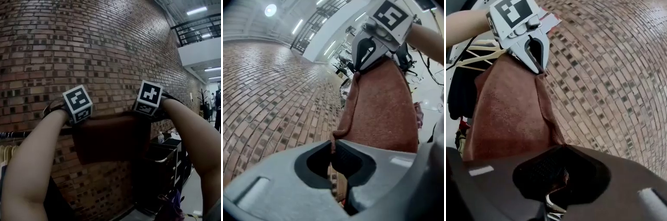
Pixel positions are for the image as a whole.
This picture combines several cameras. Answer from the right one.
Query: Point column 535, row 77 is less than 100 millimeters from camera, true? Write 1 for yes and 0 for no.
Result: 0
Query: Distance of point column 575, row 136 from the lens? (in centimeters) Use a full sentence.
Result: Point column 575, row 136 is at a depth of 69.1 centimeters.
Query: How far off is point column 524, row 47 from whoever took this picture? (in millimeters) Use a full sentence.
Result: Point column 524, row 47 lies at roughly 141 millimeters from the camera.
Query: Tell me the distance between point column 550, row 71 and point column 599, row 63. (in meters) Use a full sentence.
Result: The 3D distance between point column 550, row 71 and point column 599, row 63 comes to 0.413 meters.
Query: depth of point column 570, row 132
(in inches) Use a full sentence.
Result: Point column 570, row 132 sits 27.6 inches from the camera.
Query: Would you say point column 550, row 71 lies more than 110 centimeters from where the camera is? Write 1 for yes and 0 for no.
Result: 0
